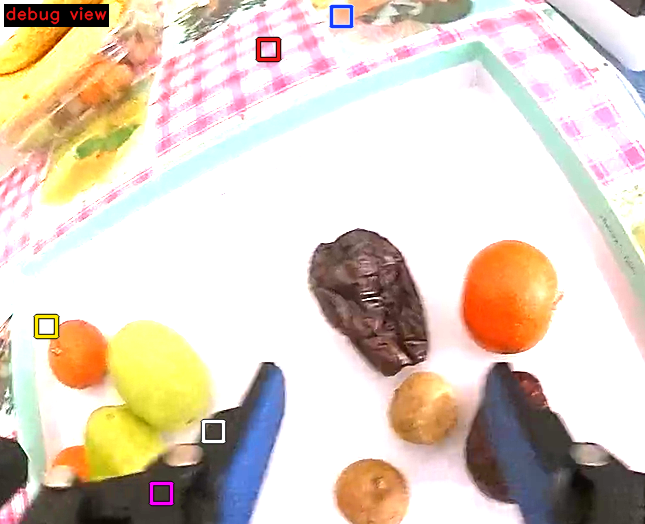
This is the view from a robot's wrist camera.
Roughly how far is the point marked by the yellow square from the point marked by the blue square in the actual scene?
Approx. 27.4 centimetres.
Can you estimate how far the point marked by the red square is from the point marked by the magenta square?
Approx. 26.4 centimetres.
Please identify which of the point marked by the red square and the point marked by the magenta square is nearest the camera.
The point marked by the magenta square.
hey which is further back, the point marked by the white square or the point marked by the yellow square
The point marked by the yellow square.
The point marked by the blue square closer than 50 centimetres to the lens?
Yes.
